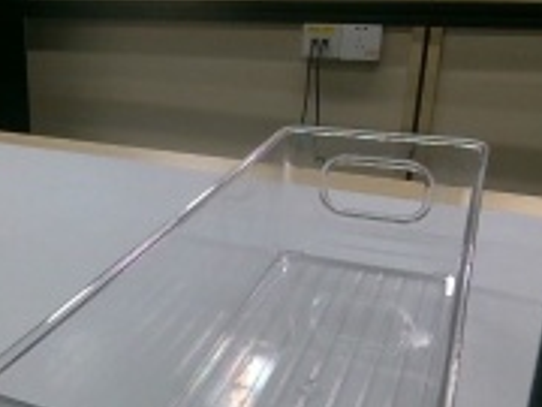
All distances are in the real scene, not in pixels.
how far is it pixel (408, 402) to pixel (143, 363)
The straight-line distance between pixel (408, 402) and pixel (143, 363) is 107 millimeters.
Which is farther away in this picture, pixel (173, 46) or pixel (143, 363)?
Between pixel (173, 46) and pixel (143, 363), the more distant from the lens is pixel (173, 46).
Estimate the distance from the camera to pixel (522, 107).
From the viewpoint of this photo, pixel (522, 107) is 1508 millimeters away.
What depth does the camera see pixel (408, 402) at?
The distance between the lens and pixel (408, 402) is 260 millimeters.
